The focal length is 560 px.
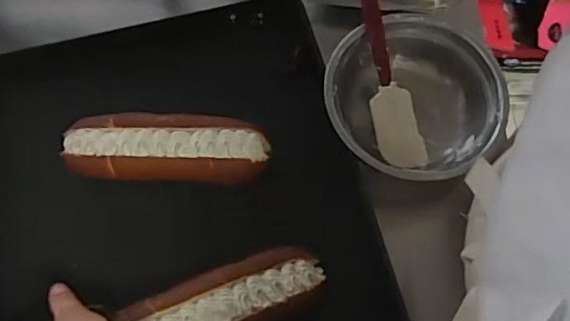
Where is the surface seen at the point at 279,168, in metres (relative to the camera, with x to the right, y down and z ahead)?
(-0.005, 0.007, 0.630)

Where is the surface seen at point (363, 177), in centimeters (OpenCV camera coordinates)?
(8.5, 1.6, 61.2)

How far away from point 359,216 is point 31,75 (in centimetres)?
40.9

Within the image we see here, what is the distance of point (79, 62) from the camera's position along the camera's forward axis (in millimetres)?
668

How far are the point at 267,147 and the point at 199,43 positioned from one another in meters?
0.19

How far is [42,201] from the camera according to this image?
25.60 inches

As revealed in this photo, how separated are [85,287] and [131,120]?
7.30 inches

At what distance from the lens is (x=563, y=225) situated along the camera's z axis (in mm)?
240

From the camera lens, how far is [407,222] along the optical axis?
22.70 inches

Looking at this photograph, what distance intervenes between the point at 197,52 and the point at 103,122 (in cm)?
15.8

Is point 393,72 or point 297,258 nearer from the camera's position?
point 297,258

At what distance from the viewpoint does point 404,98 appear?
24.94 inches

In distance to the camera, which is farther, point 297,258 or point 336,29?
point 336,29

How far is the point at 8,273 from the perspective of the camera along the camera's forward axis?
612 millimetres

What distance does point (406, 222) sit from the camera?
0.58 metres

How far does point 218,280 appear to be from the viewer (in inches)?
21.51

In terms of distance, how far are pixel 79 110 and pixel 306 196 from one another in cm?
29.5

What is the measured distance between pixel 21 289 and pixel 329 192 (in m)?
0.34

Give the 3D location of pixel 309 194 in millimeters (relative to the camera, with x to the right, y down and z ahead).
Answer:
(27, 35, 608)

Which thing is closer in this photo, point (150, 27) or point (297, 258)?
point (297, 258)

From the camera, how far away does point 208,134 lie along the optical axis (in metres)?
0.59
